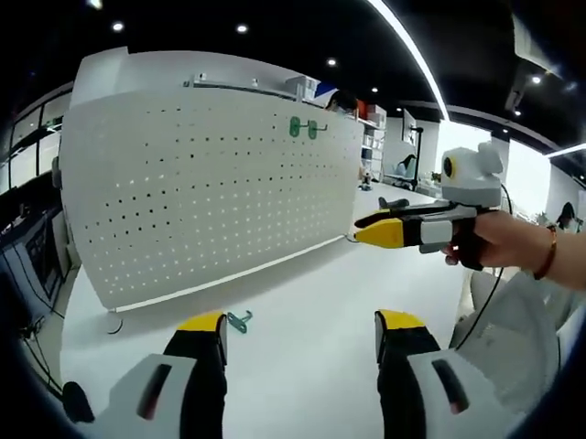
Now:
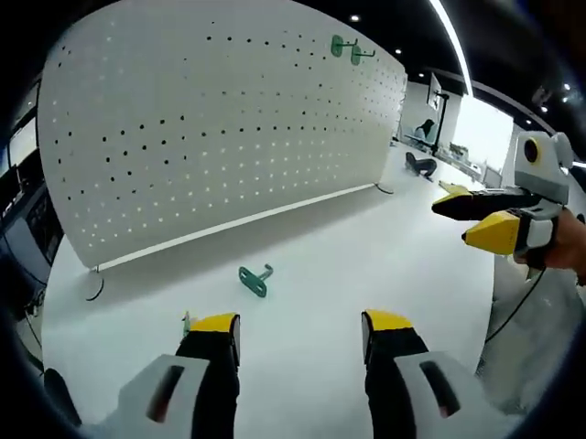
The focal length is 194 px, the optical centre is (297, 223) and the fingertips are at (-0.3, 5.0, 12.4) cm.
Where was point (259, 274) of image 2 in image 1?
[241, 317]
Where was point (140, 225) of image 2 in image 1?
[150, 280]
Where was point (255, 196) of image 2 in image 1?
[237, 248]
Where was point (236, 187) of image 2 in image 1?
[221, 242]
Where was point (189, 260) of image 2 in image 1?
[186, 307]
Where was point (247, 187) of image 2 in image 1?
[230, 242]
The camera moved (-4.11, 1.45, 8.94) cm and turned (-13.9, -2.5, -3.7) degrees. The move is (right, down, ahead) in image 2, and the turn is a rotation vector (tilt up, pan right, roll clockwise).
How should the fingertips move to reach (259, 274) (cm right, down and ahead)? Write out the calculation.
Same point in image 1: (241, 317)
Lens distortion: too large to triangulate
Depth ~ 23.5 cm
Right of the camera ~ -4.8 cm
Down from the camera ~ 6.4 cm
Offset = (right, down, depth) - fingertips = (-4.8, 6.4, 23.5) - (-0.3, 5.0, 12.4) = (-4.5, 1.4, 11.1) cm
Between the fingers? no
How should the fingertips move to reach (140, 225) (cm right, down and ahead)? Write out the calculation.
Same point in image 1: (150, 280)
Lens distortion: too large to triangulate
Depth ~ 20.2 cm
Right of the camera ~ -21.6 cm
Down from the camera ~ 0.2 cm
Offset = (right, down, depth) - fingertips = (-21.6, 0.2, 20.2) - (-0.3, 5.0, 12.4) = (-21.3, -4.8, 7.8) cm
Between the fingers? no
